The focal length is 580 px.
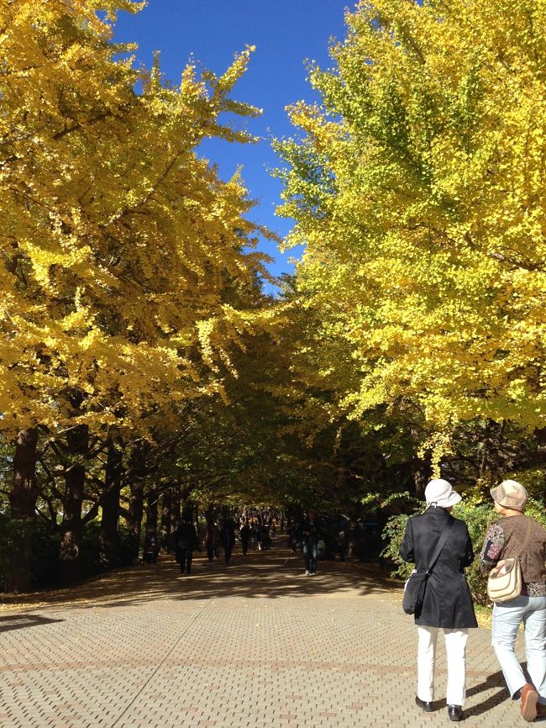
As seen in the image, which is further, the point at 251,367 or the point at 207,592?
the point at 251,367

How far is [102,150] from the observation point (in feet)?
29.3

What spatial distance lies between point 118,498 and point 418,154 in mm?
14737

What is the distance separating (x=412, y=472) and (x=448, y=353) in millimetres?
9239

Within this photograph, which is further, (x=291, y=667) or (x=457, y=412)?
(x=457, y=412)

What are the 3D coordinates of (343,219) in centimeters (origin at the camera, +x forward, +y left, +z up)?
(865, -106, 216)

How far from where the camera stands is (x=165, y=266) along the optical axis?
11023 millimetres

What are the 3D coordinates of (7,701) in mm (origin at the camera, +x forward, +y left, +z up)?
(4246, 1947, -2477)

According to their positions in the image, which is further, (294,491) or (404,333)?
(294,491)

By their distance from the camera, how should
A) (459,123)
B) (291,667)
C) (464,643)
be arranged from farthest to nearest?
1. (459,123)
2. (291,667)
3. (464,643)

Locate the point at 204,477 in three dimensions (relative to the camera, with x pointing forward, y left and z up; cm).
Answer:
(2056, 244, -402)

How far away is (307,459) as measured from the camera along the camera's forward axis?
51.3 ft

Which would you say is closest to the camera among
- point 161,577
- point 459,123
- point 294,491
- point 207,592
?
point 459,123

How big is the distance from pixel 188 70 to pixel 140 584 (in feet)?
32.5

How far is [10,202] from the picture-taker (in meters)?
8.21

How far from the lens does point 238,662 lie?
5324mm

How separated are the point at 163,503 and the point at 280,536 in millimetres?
21727

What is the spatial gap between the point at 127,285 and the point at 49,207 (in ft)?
6.71

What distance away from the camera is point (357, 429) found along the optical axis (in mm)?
14555

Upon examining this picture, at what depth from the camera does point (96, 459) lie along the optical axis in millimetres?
19500

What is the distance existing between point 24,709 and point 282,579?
8.70 metres

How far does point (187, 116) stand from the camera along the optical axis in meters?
8.18

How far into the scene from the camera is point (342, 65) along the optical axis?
8000 millimetres
